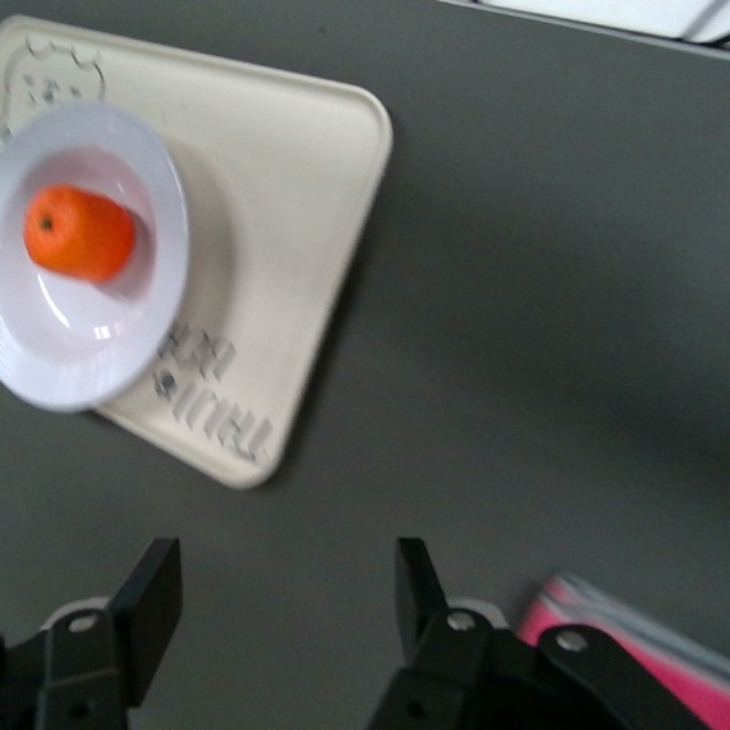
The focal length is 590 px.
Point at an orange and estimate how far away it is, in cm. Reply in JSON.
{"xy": [81, 234], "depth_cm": 40.1}
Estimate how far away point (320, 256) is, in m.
0.382
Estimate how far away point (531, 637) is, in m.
0.303
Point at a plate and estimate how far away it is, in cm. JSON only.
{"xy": [67, 341], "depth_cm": 45.8}
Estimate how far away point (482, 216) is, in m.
0.342
